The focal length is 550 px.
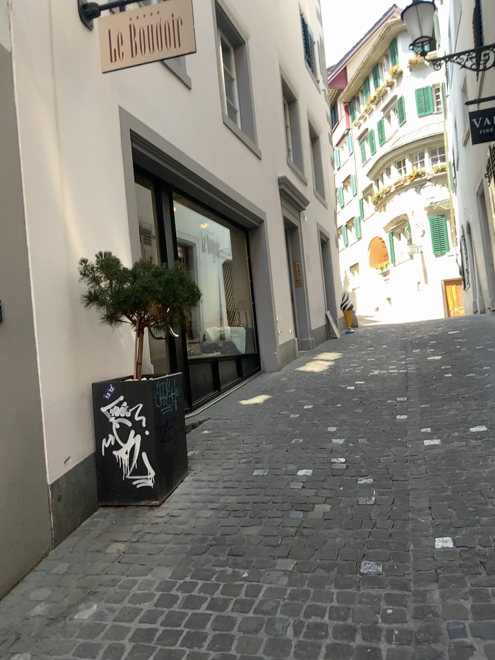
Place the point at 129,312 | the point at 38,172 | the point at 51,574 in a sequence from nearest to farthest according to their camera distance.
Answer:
the point at 51,574 < the point at 38,172 < the point at 129,312

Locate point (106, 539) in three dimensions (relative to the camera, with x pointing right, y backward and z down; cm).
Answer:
(-76, -294, 112)

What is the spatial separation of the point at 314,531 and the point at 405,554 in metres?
0.48

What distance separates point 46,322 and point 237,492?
151 cm

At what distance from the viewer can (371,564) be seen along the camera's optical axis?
2383 mm

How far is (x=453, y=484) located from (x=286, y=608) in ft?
4.62

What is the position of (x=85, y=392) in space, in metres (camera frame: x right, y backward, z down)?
(-1.01, -3.41, 0.39)

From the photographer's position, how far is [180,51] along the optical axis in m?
3.85

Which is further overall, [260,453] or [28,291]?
[260,453]

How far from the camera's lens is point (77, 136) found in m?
3.65

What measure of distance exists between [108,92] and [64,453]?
2.66 meters

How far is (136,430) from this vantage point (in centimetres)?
331

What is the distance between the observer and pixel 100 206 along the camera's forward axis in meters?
3.87

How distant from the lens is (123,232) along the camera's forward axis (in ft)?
13.3

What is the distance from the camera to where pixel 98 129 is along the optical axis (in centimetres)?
392

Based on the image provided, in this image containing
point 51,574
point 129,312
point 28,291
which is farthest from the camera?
point 129,312

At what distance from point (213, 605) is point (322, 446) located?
2.02 metres

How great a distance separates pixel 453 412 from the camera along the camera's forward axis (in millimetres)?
4430

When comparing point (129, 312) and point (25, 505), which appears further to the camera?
point (129, 312)

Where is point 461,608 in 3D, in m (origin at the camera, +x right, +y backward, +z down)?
(0.78, -2.01, 1.02)

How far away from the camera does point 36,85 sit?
3.18 m

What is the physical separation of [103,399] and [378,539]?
182cm

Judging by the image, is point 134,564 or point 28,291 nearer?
point 134,564
